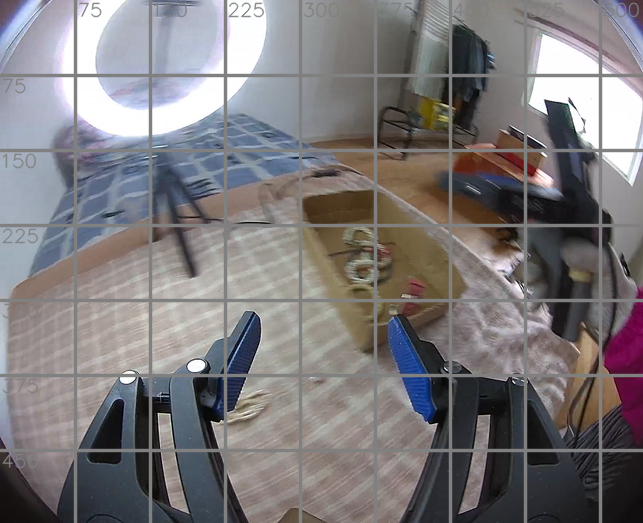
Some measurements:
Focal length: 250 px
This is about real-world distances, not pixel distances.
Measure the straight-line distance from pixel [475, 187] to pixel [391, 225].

Around 27.8cm.

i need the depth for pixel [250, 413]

Maybe 21.3cm.

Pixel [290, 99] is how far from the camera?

Around 149.4cm.

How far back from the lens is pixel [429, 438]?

20.2cm.

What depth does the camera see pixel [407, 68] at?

Pixel [407, 68] sits about 143.4cm away.

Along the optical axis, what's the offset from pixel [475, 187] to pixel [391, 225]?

Around 27.8cm, I think.

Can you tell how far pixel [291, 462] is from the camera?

About 18.0cm from the camera.

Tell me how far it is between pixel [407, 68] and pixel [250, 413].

Estimated: 214.3cm.

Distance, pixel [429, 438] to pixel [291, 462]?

Around 15.1cm, point to point.

